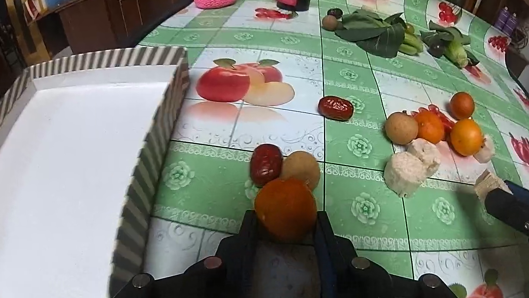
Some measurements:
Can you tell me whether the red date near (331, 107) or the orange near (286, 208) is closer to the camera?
The orange

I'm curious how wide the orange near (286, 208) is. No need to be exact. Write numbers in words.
Twenty-seven millimetres

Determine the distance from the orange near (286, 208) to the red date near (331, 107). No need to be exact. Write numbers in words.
One hundred five millimetres

